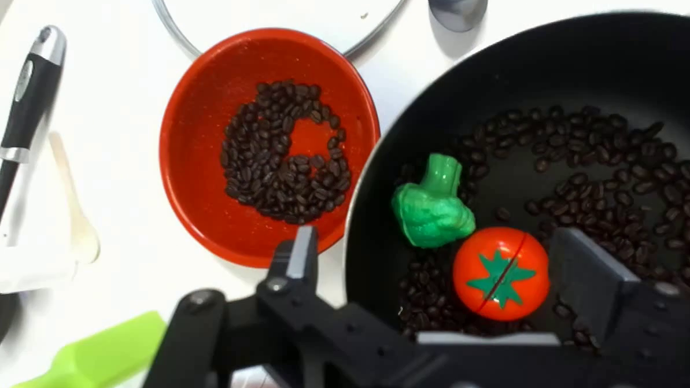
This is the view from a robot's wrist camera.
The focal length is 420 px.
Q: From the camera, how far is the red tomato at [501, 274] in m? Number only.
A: 0.247
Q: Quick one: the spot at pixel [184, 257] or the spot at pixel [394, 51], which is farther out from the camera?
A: spot at pixel [184, 257]
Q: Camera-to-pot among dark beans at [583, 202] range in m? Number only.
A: 0.288
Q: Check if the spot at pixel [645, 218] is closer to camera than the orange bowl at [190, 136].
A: yep
